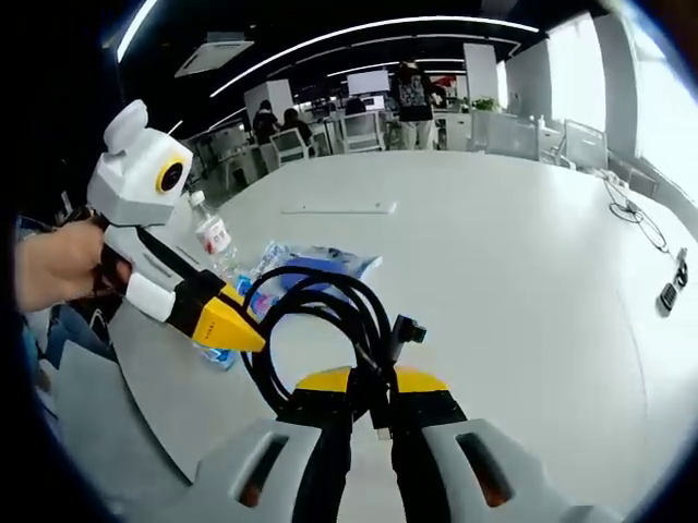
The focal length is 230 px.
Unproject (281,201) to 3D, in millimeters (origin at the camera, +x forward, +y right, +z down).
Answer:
(648, -261, -202)

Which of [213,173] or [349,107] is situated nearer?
[349,107]

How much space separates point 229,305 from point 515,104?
6.081 metres

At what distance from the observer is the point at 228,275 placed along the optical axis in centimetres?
38.8

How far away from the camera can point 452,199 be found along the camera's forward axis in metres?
0.483

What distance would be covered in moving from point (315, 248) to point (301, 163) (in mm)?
840

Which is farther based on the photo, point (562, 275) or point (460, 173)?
point (460, 173)

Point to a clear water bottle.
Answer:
(212, 236)

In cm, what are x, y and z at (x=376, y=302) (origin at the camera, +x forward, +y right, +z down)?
(13.5, 0.6, 2.1)

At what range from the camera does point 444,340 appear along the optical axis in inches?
9.25

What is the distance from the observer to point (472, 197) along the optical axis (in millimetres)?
482

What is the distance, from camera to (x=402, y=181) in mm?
603

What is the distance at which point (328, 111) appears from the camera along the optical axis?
2.985m

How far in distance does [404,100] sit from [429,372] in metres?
2.728

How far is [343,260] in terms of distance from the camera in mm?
354

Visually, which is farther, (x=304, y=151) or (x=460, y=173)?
(x=304, y=151)

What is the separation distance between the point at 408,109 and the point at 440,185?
7.373 ft

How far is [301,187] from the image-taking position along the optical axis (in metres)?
0.711
